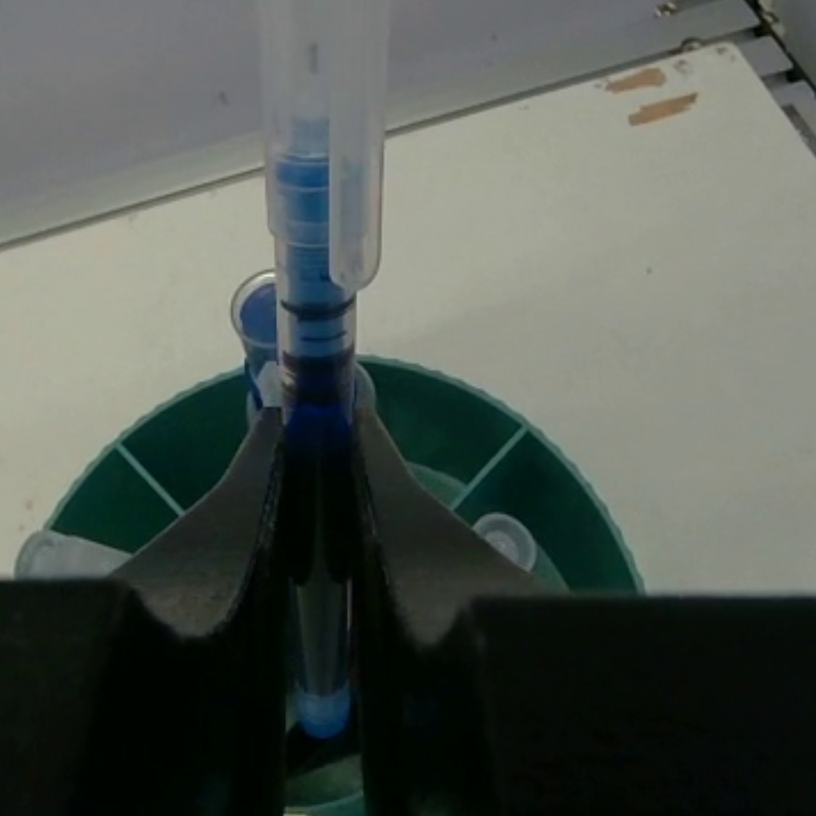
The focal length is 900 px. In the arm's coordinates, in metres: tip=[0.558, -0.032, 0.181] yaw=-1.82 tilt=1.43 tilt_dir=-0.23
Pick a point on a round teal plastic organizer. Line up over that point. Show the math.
Round teal plastic organizer: at (451, 410)
Going straight down, the gripper lands at: (396, 629)
Offset right in the image ≈ 0.021 m
Offset up in the image ≈ 0.034 m
Image right, in the arm's axes = (cos(yaw), sin(yaw)) = (cos(-1.82), sin(-1.82)) = (-0.247, -0.969)
Image up, in the arm's axes = (-sin(yaw), cos(yaw)) = (0.969, -0.247)
Move = offset right × image right + offset up × image up = 0.021 × (-0.247, -0.969) + 0.034 × (0.969, -0.247) = (0.028, -0.029) m
Goal = tip + move = (0.558, -0.032) + (0.028, -0.029) = (0.586, -0.061) m
Distance to move = √(0.028² + (-0.029)²) = 0.040 m
Lined up before the move (within 0.02 m)? 0.040 ≥ 0.02, so no
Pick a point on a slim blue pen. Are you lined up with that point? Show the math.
Slim blue pen: at (307, 366)
Going straight down, the gripper lands at: (396, 629)
Offset right in the image ≈ 0.003 m
Offset up in the image ≈ -0.012 m (measured parallel to the ground, though from here the point appears above the landing spot)
Image right, in the arm's axes = (cos(yaw), sin(yaw)) = (cos(-1.82), sin(-1.82)) = (-0.247, -0.969)
Image up, in the arm's axes = (-sin(yaw), cos(yaw)) = (0.969, -0.247)
Move = offset right × image right + offset up × image up = 0.003 × (-0.247, -0.969) + (-0.012) × (0.969, -0.247) = (-0.012, 0.000) m
Goal = tip + move = (0.558, -0.032) + (-0.012, 0.000) = (0.546, -0.032) m
Distance to move = √((-0.012)² + 0.000²) = 0.012 m
Lined up (within 0.02 m)? 0.012 < 0.02, so yes
